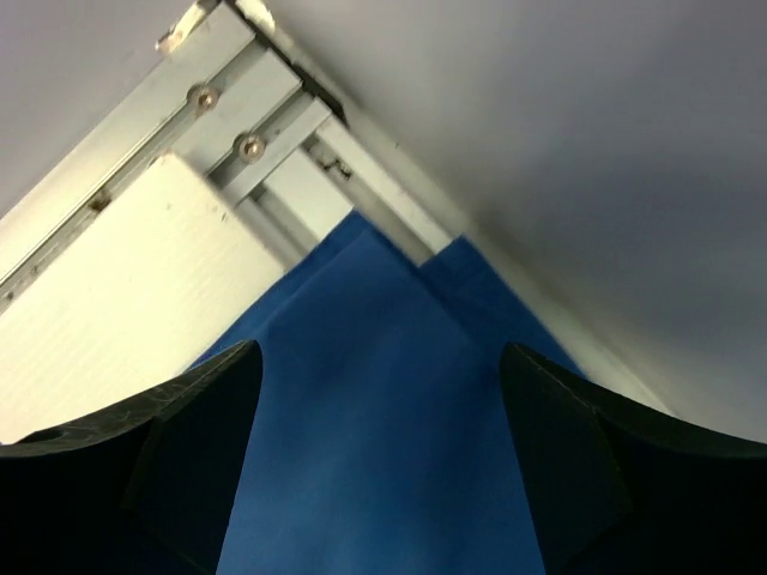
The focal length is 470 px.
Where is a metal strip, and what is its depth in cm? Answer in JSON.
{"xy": [65, 191], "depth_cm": 19.8}
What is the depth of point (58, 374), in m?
0.175
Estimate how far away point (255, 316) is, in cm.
17.2
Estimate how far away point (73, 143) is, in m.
0.197
